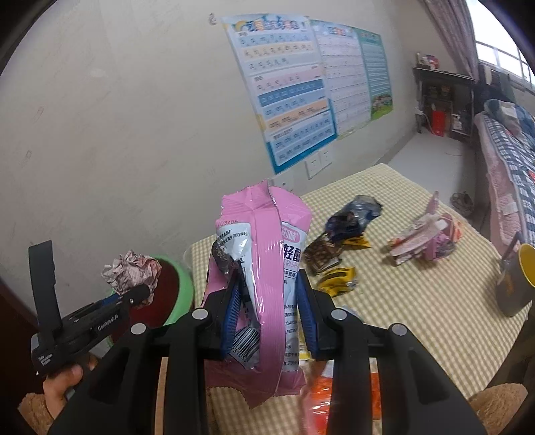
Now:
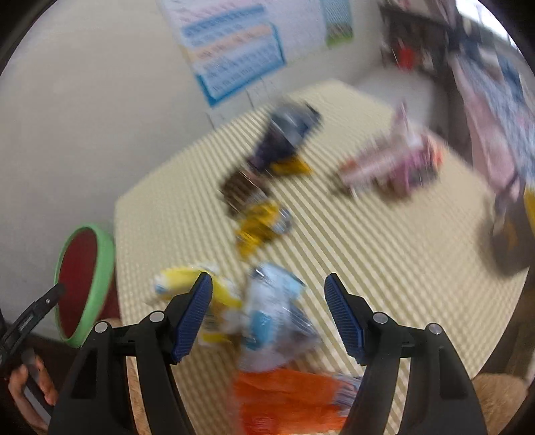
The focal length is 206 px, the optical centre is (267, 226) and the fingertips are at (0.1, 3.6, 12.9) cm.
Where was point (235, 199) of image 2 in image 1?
[316, 262]
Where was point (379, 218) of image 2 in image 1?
[414, 279]
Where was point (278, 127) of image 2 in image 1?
[354, 215]
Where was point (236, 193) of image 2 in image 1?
[318, 258]
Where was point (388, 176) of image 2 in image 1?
[422, 249]
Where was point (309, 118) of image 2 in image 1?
[375, 210]
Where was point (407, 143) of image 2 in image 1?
[436, 224]
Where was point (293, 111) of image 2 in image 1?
[364, 203]
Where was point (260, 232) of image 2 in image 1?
[335, 288]
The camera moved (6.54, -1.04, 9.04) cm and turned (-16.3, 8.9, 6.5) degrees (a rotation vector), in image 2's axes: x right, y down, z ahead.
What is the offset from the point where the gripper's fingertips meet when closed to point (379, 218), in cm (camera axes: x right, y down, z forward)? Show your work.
Same point in image 1: (414, 279)
Lens distortion: too large to triangulate
Depth ≈ 20.9 cm
Right of the camera ≈ 12.7 cm
Down from the camera ≈ -0.9 cm
Offset = (right, down, depth) − fingertips = (12.7, -0.9, 20.9) − (0.1, 3.6, 12.9) = (12.6, -4.5, 8.0) cm
Between the fingers? no
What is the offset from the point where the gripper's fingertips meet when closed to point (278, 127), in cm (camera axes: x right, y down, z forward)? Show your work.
Same point in image 1: (354, 215)
Lens distortion: too large to triangulate
Depth ≈ 18.9 cm
Right of the camera ≈ 1.0 cm
Down from the camera ≈ -9.9 cm
Offset = (right, down, depth) − fingertips = (1.0, -9.9, 18.9) − (0.1, 3.6, 12.9) = (0.9, -13.5, 6.0) cm
Between the fingers? no
